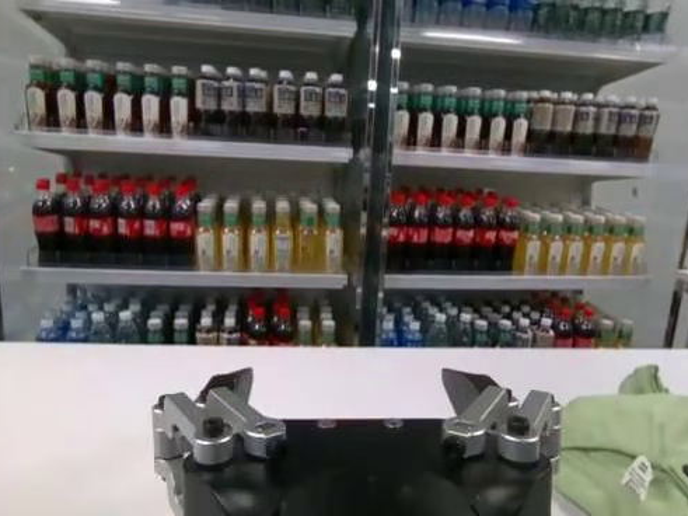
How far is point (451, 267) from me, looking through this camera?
1.43 meters
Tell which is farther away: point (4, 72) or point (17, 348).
Point (4, 72)
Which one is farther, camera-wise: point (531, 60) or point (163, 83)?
Point (531, 60)
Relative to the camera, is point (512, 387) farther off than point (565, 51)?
No
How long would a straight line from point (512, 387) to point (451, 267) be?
0.89 meters
